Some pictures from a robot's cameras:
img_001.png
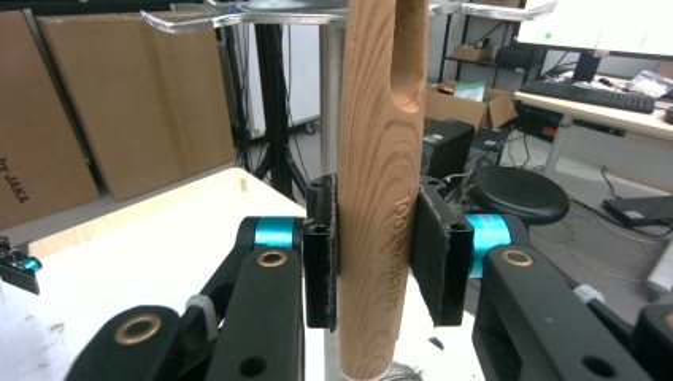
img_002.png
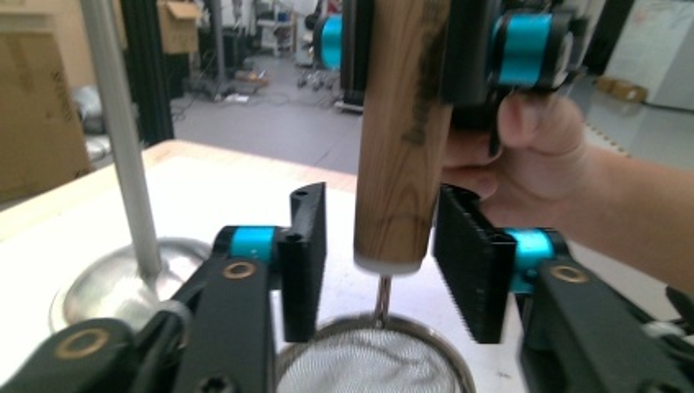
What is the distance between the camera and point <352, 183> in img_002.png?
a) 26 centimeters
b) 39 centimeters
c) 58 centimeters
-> c) 58 centimeters
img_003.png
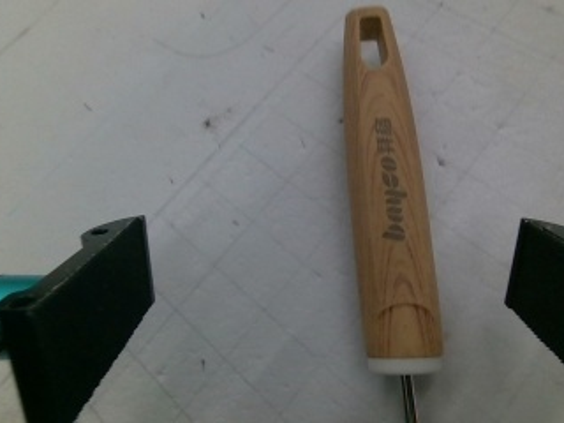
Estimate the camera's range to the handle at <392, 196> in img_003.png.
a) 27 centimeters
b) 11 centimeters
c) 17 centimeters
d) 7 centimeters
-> b) 11 centimeters
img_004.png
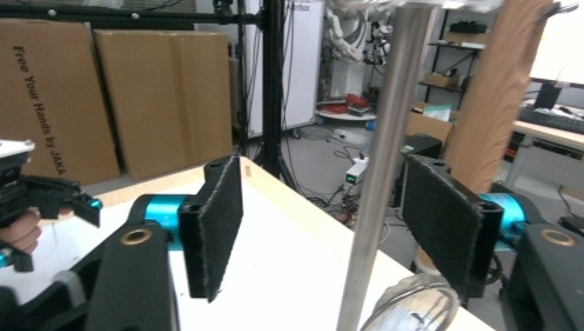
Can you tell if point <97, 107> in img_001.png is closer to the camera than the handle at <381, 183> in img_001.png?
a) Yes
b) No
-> b) No
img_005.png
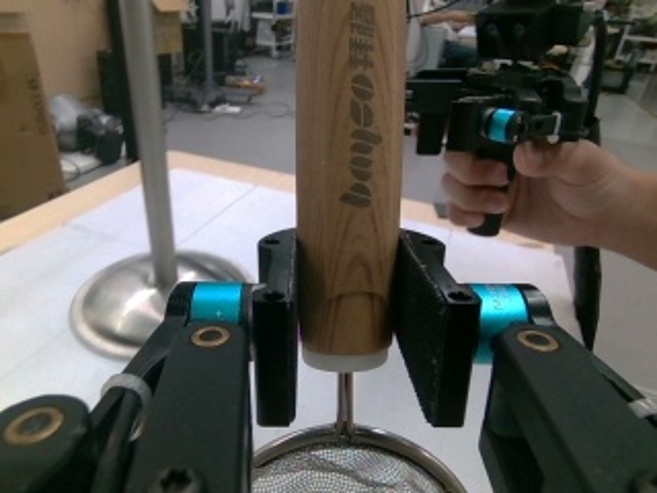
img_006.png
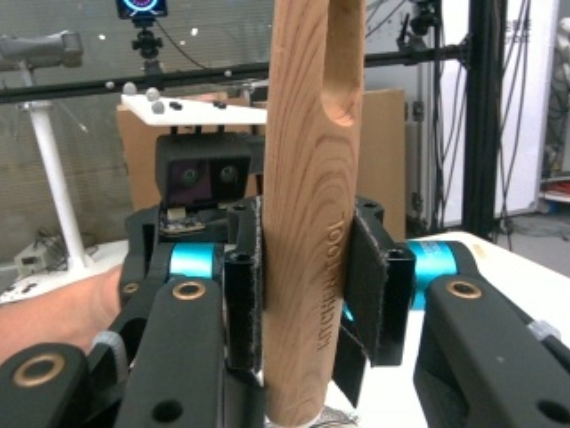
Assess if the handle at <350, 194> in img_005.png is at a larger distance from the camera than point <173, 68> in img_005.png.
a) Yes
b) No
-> b) No
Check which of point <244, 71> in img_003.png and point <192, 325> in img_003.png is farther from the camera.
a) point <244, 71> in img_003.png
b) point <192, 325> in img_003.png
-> a) point <244, 71> in img_003.png
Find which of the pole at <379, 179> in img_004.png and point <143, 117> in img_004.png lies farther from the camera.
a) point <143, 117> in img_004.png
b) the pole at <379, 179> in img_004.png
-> a) point <143, 117> in img_004.png
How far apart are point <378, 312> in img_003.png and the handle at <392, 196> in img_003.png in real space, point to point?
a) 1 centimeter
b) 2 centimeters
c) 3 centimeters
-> c) 3 centimeters
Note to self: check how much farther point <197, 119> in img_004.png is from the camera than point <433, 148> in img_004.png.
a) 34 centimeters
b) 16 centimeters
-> a) 34 centimeters
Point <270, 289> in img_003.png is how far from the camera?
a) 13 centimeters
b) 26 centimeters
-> a) 13 centimeters
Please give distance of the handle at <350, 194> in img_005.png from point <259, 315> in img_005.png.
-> 3 centimeters
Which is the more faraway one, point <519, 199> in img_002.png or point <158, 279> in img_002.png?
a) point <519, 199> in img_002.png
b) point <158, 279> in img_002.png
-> b) point <158, 279> in img_002.png
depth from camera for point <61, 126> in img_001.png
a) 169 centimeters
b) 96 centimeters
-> a) 169 centimeters
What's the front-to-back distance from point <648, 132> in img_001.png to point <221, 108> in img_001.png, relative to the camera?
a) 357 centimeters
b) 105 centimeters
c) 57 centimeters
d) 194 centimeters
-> b) 105 centimeters
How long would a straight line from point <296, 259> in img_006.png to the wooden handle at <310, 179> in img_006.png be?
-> 2 centimeters
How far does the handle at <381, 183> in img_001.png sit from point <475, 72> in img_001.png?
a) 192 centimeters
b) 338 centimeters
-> b) 338 centimeters
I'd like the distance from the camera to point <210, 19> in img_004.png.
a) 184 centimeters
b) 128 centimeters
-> b) 128 centimeters
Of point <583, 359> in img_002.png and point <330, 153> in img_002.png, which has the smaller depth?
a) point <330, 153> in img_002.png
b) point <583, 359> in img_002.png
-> b) point <583, 359> in img_002.png
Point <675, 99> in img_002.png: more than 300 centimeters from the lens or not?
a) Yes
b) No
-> a) Yes
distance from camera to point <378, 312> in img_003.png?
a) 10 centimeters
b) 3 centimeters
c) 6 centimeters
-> a) 10 centimeters
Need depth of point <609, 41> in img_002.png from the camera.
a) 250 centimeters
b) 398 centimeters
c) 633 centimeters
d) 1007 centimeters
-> b) 398 centimeters
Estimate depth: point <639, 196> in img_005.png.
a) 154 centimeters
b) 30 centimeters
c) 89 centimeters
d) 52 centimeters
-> b) 30 centimeters
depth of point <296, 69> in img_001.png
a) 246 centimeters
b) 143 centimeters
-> a) 246 centimeters
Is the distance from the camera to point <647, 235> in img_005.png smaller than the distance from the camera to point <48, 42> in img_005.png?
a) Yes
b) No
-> a) Yes
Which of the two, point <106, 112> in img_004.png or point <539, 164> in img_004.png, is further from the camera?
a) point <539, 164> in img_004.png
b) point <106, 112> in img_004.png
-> b) point <106, 112> in img_004.png
